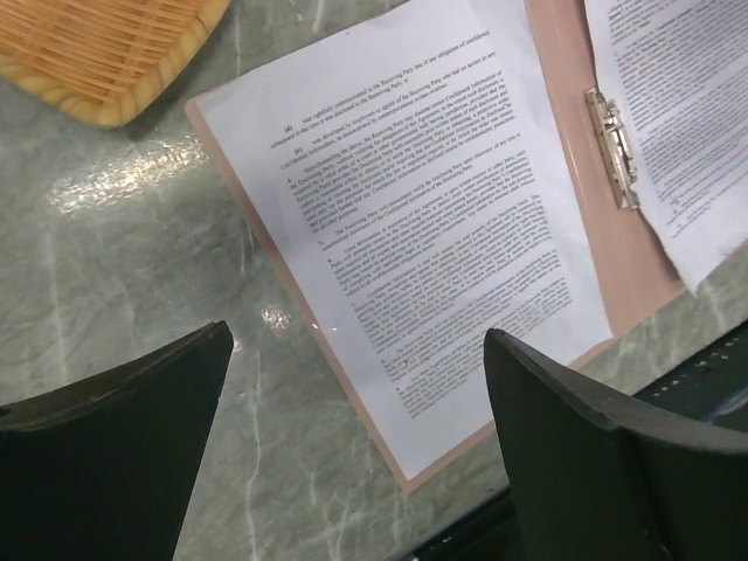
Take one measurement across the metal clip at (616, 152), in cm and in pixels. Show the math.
Real size ≈ 9.8 cm
Edges: (599, 91), (633, 208)
Size in the image = √((633 − 599)² + (208 − 91)²) = 122 px
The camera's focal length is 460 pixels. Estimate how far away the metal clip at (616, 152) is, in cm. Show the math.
Distance from the camera = focal length × real size / size in the image = 460 × 9.8 / 122 = 37.0 cm
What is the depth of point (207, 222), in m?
0.27
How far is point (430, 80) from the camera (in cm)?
29.5
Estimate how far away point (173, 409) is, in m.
0.11
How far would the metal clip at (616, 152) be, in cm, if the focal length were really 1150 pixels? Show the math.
Distance from the camera = focal length × real size / size in the image = 1150 × 9.8 / 122 = 92.4 cm
